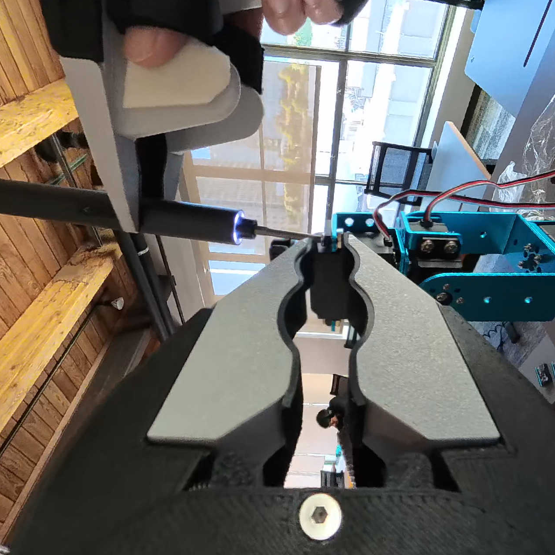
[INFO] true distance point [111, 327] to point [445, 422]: 440.9 centimeters
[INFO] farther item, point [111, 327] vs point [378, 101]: point [111, 327]
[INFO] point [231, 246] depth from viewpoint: 456.4 centimeters
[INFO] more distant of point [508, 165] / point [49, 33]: point [508, 165]
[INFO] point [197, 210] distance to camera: 16.3 centimeters
